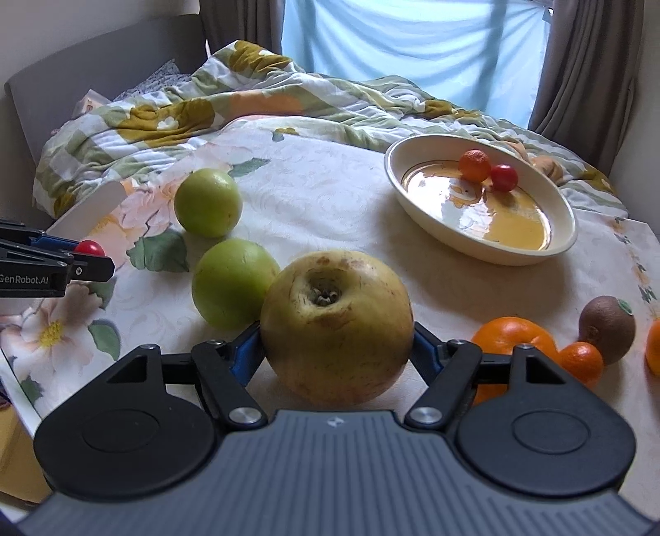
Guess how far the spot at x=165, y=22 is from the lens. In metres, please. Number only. 0.958
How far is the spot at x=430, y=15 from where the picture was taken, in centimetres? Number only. 104.0
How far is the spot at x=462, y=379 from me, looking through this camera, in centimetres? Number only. 7.0
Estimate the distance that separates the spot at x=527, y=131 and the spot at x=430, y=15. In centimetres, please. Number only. 69.0
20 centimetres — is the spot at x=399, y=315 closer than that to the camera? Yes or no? yes
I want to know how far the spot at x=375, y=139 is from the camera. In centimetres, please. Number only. 70.8
